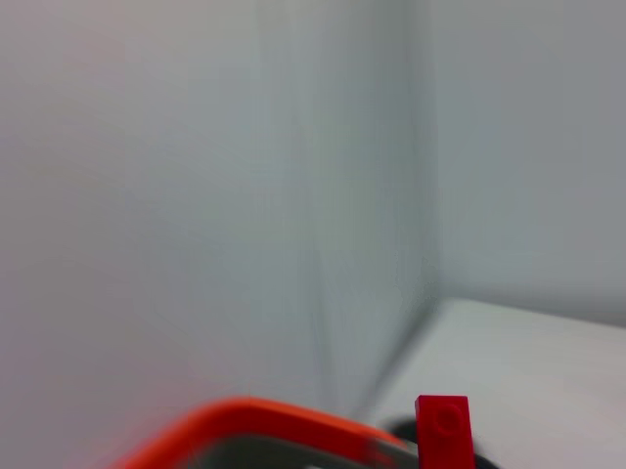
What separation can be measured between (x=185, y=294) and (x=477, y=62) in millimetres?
547

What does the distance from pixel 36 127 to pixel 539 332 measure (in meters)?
0.69

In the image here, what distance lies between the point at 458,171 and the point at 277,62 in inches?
17.45

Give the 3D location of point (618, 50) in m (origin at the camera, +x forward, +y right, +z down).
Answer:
(0.694, 0.360, -0.218)

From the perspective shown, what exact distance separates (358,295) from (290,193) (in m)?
0.18

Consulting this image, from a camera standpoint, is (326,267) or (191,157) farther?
(326,267)

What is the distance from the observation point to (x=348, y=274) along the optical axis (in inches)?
24.01

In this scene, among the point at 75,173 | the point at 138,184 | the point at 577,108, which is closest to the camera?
the point at 75,173

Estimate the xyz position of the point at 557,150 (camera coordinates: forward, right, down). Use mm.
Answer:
(769, 320, -112)

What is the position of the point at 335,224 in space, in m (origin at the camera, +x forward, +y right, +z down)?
(0.576, 0.027, -0.014)

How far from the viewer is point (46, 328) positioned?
1.012 feet

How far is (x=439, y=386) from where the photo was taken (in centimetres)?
71.9

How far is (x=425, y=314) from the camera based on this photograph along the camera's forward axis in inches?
33.11

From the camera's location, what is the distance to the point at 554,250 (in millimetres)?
824

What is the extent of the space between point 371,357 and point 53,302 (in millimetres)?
432

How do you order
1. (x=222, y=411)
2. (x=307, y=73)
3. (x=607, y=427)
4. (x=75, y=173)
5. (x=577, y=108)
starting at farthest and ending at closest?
(x=577, y=108) > (x=607, y=427) > (x=307, y=73) > (x=222, y=411) > (x=75, y=173)

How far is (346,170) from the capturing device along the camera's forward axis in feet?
1.94

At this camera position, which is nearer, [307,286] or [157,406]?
[157,406]

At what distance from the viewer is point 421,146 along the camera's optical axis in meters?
0.78

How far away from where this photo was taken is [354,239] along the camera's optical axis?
24.28 inches

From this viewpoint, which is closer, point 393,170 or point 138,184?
point 138,184

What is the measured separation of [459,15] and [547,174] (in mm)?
235

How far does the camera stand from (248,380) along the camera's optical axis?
0.47m
